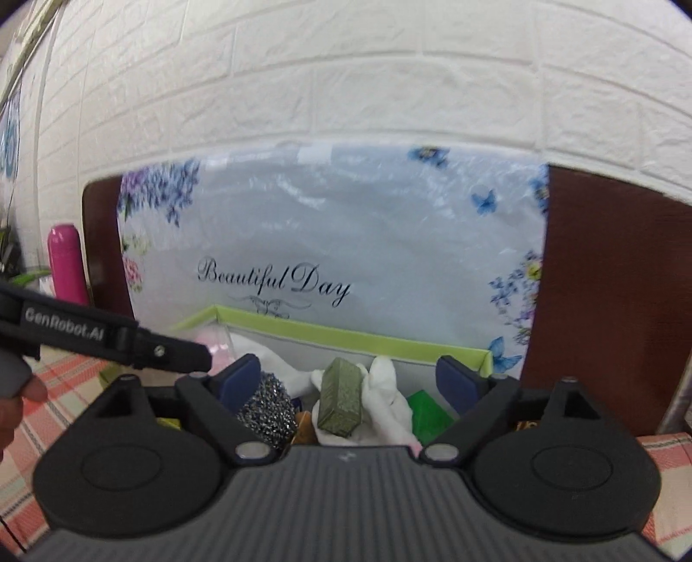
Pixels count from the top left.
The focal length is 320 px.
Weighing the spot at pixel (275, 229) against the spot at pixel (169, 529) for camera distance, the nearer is the spot at pixel (169, 529).
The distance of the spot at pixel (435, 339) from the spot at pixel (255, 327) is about 17.3 cm.
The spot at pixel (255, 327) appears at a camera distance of 31.1 cm.
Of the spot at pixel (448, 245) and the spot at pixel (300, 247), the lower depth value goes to the spot at pixel (448, 245).
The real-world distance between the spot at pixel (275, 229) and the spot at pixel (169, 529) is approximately 26.2 cm.
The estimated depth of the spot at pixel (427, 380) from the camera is 25.9 cm.
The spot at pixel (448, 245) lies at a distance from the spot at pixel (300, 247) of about 12.3 cm.
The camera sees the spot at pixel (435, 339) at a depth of 25.7 cm.
